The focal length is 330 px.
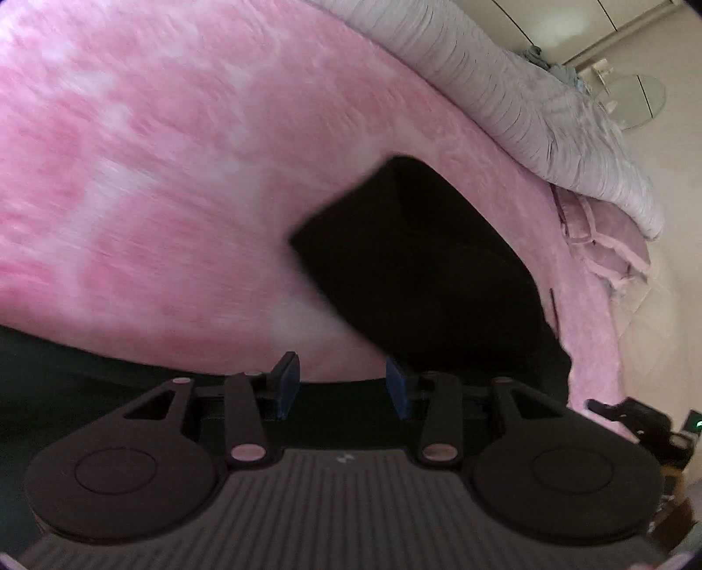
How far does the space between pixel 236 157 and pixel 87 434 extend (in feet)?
0.651

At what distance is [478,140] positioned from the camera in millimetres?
498

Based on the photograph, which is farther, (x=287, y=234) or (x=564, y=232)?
(x=564, y=232)

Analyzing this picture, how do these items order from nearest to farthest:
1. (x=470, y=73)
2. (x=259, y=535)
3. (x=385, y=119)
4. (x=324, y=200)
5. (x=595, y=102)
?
1. (x=259, y=535)
2. (x=324, y=200)
3. (x=385, y=119)
4. (x=470, y=73)
5. (x=595, y=102)

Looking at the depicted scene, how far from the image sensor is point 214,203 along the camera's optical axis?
0.188 metres

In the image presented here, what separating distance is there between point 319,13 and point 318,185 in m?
0.327

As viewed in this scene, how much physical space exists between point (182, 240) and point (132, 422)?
0.419 ft

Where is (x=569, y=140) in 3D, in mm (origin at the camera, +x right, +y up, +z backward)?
(520, 331, -574)

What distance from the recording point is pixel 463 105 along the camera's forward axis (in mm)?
504

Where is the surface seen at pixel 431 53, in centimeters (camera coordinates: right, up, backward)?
(14.5, 38.1, -43.1)

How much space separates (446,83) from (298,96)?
1.143ft

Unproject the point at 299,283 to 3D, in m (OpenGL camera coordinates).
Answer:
(-0.028, 0.000, -0.207)

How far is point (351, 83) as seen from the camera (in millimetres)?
324

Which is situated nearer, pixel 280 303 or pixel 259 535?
pixel 259 535

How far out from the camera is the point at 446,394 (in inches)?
3.43

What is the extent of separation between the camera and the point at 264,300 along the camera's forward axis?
18.8cm

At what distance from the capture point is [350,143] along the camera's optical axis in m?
0.287

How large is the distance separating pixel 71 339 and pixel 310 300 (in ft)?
0.476

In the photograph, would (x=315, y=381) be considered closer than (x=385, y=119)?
Yes

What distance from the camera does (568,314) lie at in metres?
0.521

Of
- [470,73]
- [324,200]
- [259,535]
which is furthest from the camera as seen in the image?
[470,73]

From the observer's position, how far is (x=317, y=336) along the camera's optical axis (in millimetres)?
202

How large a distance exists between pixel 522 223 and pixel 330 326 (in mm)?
441
